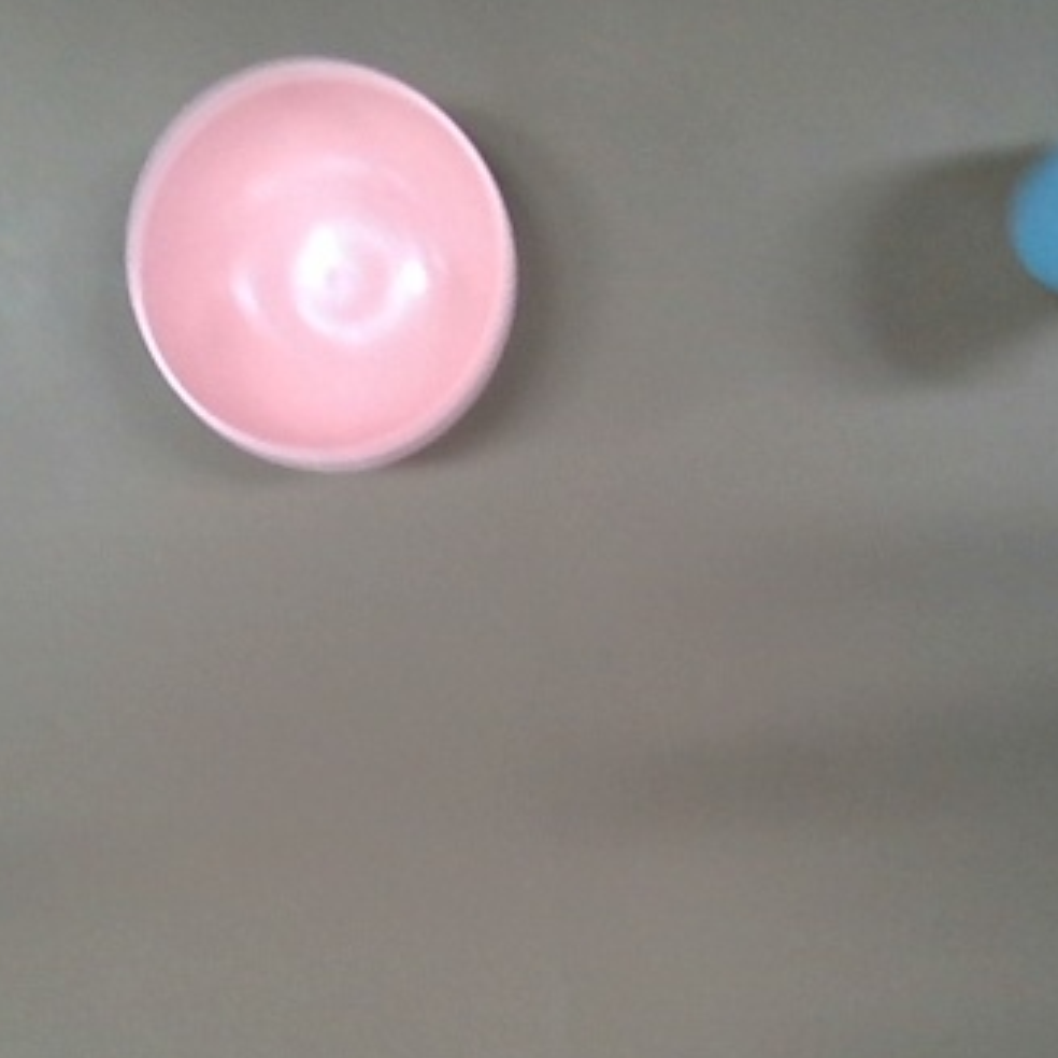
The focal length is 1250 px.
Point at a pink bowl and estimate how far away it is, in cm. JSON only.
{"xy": [320, 275], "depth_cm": 48.0}
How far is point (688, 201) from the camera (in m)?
0.476
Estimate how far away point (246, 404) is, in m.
0.469
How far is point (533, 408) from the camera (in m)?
0.498
